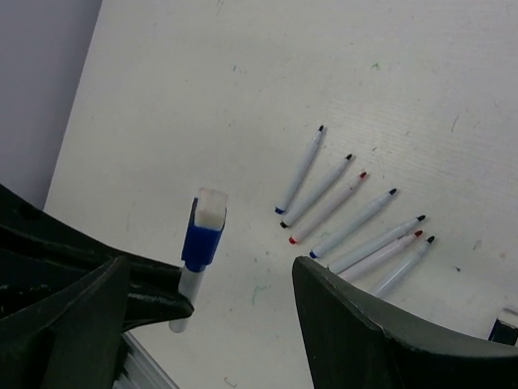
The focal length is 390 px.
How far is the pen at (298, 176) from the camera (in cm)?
34.5
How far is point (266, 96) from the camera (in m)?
0.39
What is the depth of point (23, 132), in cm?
68.9
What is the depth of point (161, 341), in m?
0.46
